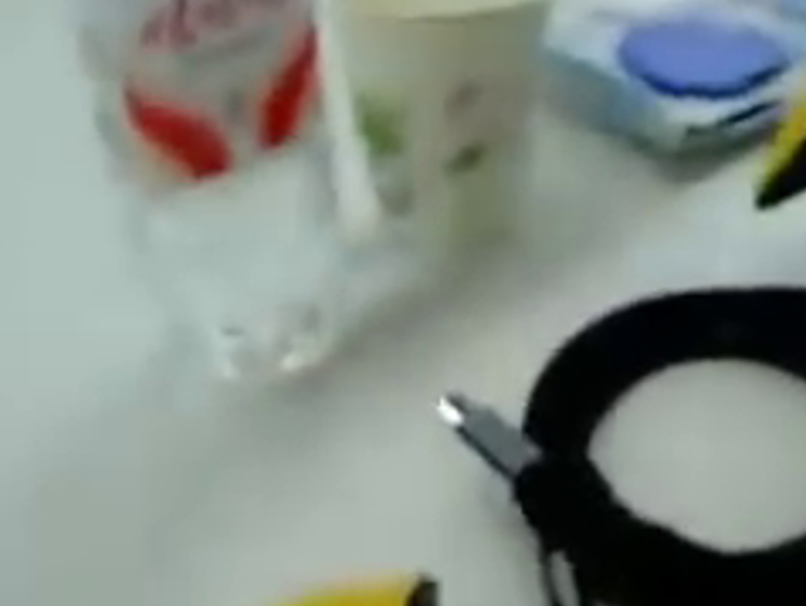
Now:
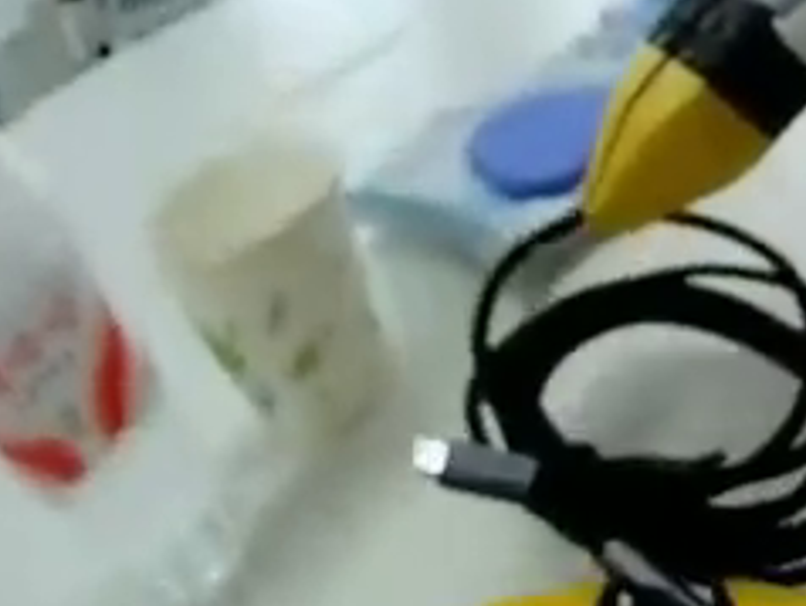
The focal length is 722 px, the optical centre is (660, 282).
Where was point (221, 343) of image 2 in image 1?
[379, 122]
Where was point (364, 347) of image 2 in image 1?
[516, 172]
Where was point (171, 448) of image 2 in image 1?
[308, 196]
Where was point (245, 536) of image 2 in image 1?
[343, 327]
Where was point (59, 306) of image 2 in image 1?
out of view
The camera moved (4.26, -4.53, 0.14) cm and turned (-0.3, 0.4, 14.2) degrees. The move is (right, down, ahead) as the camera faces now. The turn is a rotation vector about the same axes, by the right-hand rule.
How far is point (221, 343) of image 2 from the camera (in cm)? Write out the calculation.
Same point in image 1: (379, 122)
Lens distortion: too large to triangulate
Depth ≈ 18.9 cm
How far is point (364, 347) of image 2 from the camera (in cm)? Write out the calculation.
Same point in image 1: (516, 172)
Lens distortion: too large to triangulate
Depth ≈ 22.0 cm
